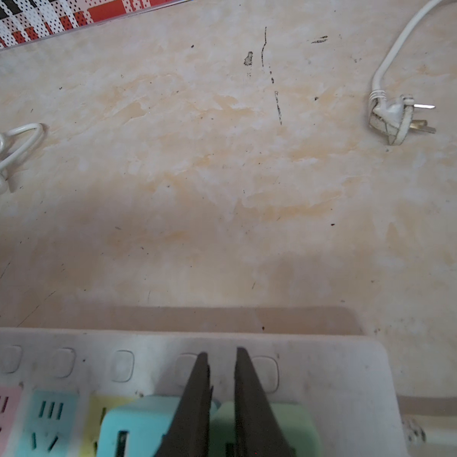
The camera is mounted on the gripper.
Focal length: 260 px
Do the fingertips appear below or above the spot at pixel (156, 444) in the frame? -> Above.
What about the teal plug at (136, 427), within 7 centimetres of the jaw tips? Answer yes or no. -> Yes.
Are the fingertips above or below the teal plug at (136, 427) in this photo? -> Above.
